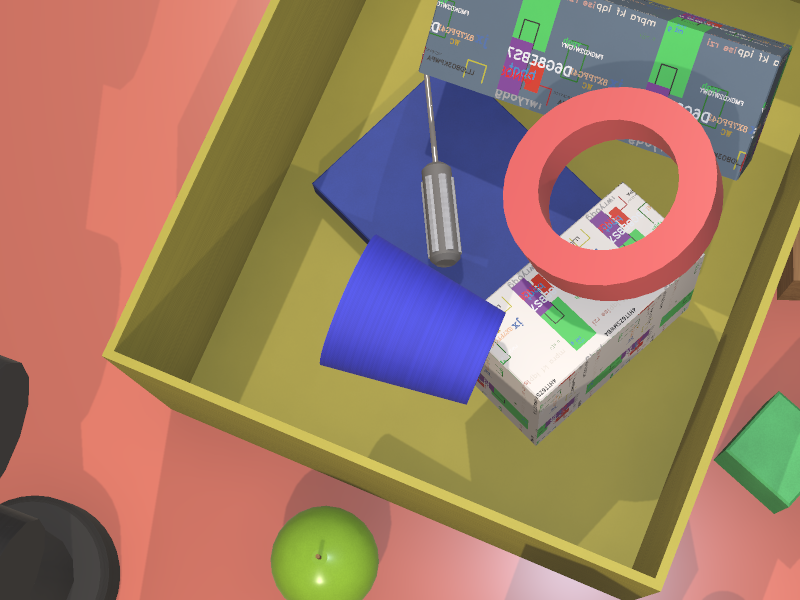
- How wide do my fingers need to spread to hold the cup at pixel column 410, row 326 in centimetres? No need to be exact.
- Close to 8 cm.
- which one is more distant the cup at pixel column 410, row 326 or the screwdriver at pixel column 439, row 202
- The screwdriver is the farther one.
- Find the distance between the cup at pixel column 410, row 326 and the box at pixel column 611, row 54. [centimetres] No need to be exact.
- Around 21 cm.
